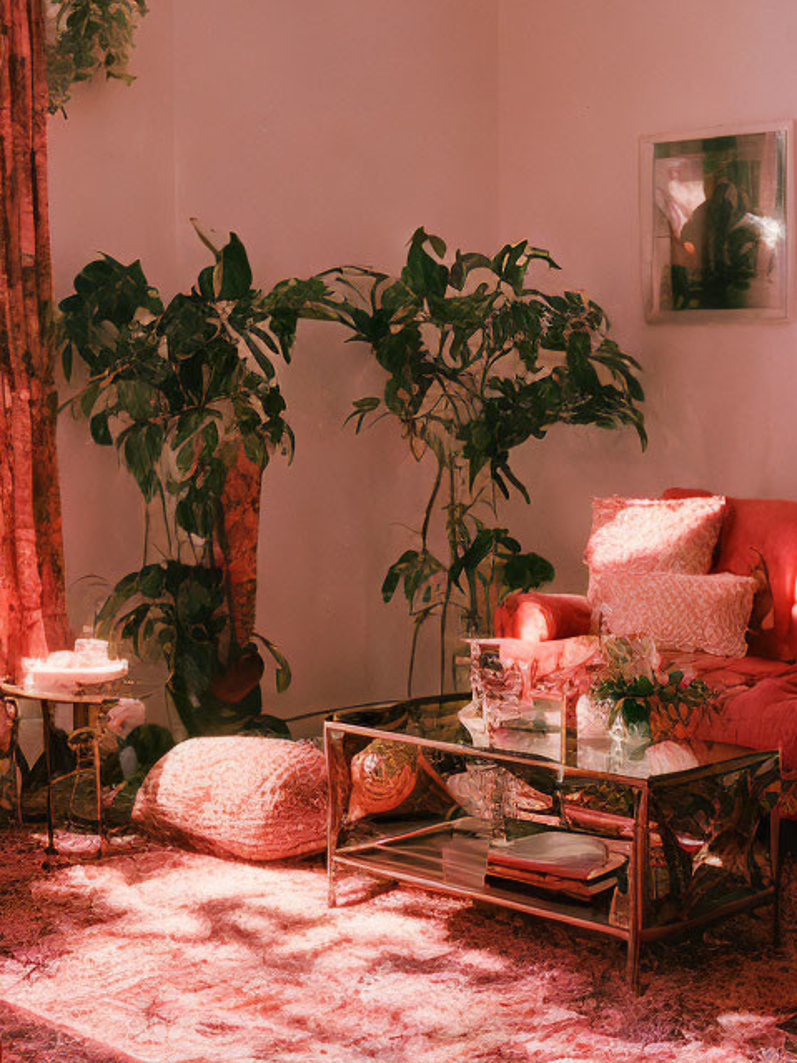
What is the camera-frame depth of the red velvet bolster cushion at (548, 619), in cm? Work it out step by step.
Opposite edges: (494, 616), (591, 615)
True size parallel to the image plane ≈ 31.9 cm
Size in pixels = sqrt((591 - 494)^2 + (616 - 615)^2) = 97 px
Focal length ≈ 1510 px
Depth = focal length * true size / size in pixels = 1510 * 31.9 / 97 = 496.6 cm
